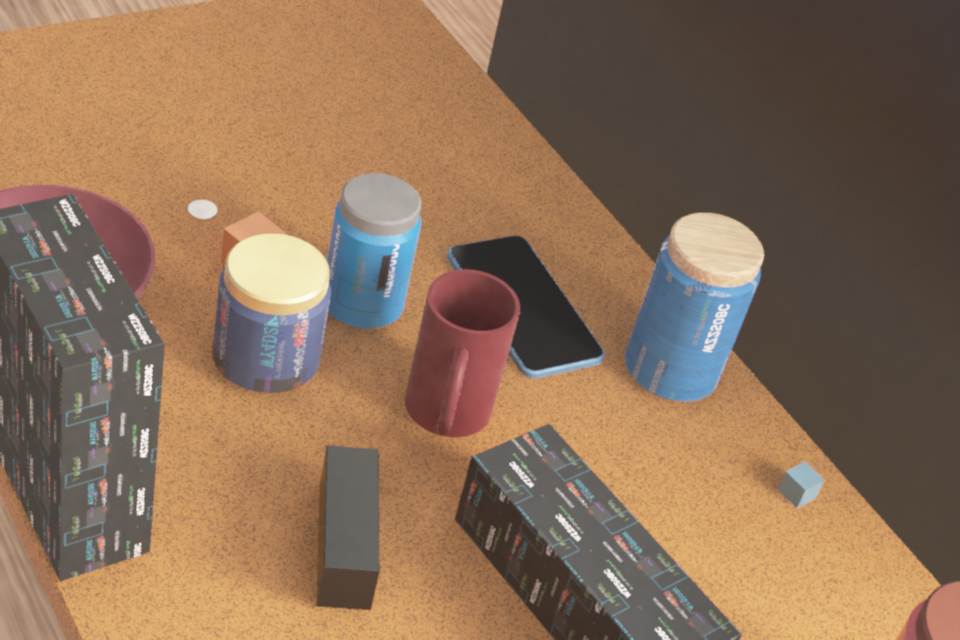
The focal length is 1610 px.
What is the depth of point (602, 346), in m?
1.306
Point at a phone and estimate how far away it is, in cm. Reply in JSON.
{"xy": [543, 307], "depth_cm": 131.5}
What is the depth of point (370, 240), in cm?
120.4
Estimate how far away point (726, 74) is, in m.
1.491
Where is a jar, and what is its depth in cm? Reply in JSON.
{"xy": [372, 249], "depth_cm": 120.7}
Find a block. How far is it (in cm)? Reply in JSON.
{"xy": [348, 528], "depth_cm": 106.4}
